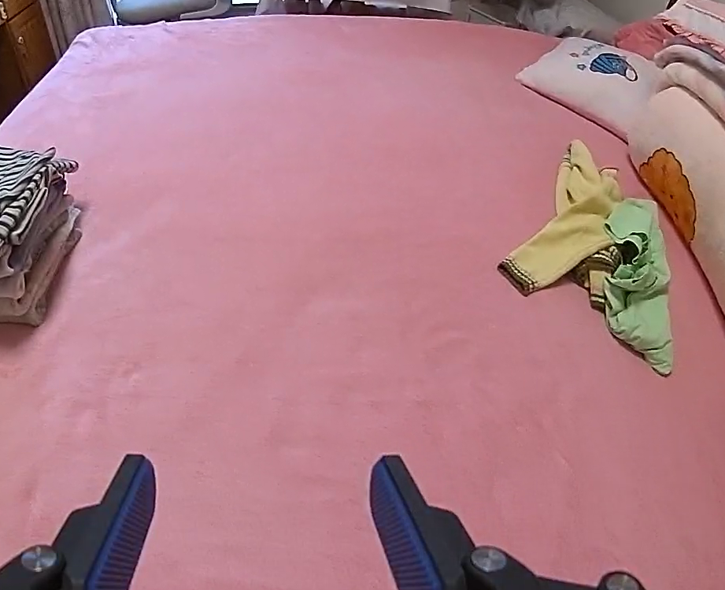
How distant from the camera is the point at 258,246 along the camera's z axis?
2.138 feet

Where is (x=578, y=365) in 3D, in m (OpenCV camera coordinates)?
(0.298, 0.088, 0.606)

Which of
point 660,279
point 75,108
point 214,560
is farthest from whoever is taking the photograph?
point 75,108

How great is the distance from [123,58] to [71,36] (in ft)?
4.220

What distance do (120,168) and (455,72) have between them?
0.810 meters

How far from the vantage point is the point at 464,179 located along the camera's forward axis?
0.812m

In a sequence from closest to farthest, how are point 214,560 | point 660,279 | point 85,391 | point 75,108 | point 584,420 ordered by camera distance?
point 214,560
point 85,391
point 584,420
point 660,279
point 75,108

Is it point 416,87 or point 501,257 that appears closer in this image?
point 501,257

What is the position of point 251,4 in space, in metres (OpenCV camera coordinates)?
(-0.407, -1.260, 1.767)

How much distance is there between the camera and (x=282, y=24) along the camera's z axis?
1.206 meters

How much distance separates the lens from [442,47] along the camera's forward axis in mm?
1186

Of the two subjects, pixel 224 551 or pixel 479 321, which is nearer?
pixel 224 551

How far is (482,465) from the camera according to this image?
50.2 cm

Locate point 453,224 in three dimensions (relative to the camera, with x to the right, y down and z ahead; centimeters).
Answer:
(14.3, -10.9, 73.5)

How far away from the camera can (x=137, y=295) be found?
22.73 inches

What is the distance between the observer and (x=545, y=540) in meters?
0.451

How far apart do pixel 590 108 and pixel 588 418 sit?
2.585 feet

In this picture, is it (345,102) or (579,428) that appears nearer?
(579,428)

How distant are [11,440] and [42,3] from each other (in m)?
2.247

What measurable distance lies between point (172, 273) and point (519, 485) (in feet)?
1.661

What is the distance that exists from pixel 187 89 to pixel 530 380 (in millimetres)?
865

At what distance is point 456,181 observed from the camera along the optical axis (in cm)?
80.4

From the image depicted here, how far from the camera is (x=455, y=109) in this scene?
968mm
